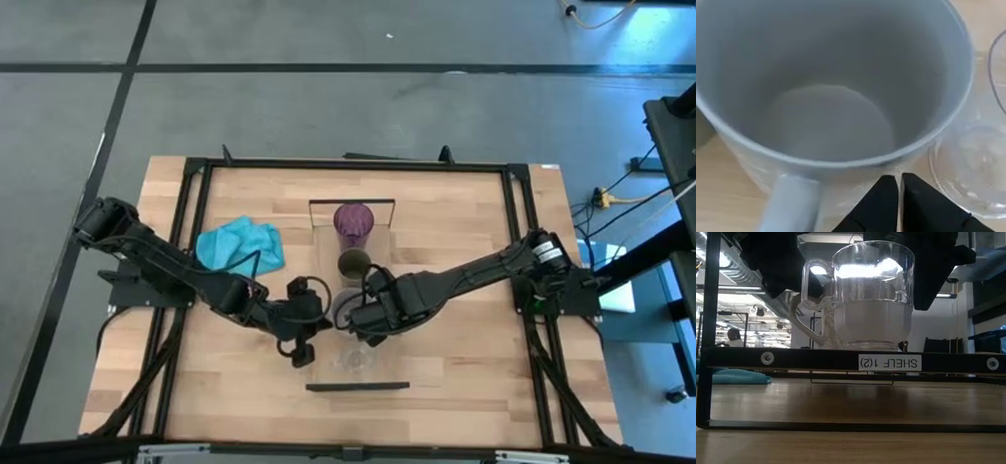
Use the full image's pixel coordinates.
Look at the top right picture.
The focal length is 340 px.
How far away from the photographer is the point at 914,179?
9.8 cm

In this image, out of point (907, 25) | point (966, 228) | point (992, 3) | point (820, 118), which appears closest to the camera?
point (966, 228)

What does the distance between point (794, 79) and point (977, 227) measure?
0.488 ft

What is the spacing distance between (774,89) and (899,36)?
77mm

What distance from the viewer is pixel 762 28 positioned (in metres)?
0.16

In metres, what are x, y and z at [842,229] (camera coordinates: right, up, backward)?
(-0.002, -0.023, -0.068)

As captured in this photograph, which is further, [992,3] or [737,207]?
[992,3]

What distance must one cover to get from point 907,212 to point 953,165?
0.12m

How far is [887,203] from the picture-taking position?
0.08 meters

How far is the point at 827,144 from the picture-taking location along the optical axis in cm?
18.9

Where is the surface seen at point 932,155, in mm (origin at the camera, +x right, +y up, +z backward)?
(51, -25, -206)

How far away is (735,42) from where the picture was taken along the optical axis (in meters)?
0.14

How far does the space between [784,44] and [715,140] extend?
7.0 centimetres

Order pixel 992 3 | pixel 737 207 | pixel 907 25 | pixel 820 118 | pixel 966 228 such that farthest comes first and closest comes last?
pixel 992 3, pixel 820 118, pixel 737 207, pixel 907 25, pixel 966 228

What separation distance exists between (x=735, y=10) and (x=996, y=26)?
280 mm

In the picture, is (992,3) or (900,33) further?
(992,3)

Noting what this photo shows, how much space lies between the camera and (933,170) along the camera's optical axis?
0.658ft

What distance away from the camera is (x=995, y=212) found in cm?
19.1

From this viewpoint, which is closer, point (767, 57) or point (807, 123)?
point (767, 57)

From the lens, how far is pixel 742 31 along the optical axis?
14.8 centimetres

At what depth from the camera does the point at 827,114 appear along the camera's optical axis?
0.20 meters

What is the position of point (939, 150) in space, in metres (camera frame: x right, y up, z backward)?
(0.056, -0.022, -0.208)
